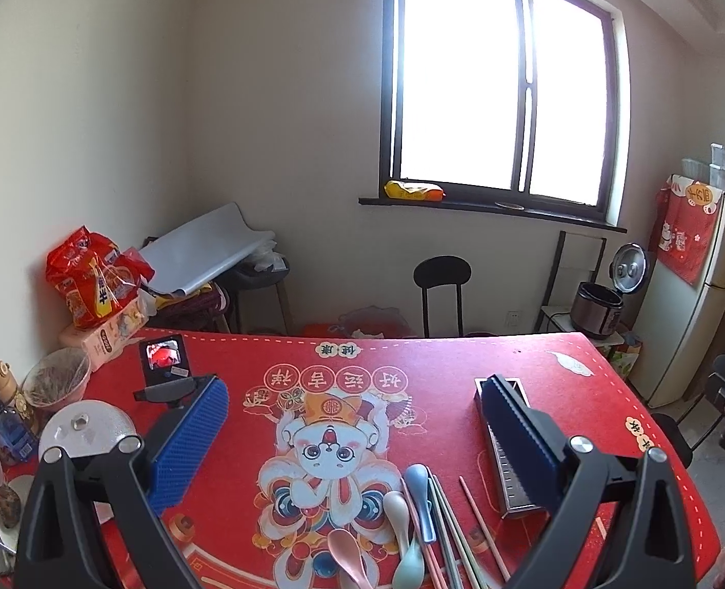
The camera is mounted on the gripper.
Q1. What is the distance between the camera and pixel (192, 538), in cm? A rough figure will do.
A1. 29 centimeters.

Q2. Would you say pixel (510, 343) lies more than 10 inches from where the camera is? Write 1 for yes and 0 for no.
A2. 1

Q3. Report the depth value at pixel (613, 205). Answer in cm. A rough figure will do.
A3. 140 centimeters.

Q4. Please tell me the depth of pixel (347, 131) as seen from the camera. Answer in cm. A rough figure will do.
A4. 119 centimeters.

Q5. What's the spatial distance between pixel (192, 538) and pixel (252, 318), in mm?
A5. 1242 millimeters.

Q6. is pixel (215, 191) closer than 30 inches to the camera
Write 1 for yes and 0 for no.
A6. 0

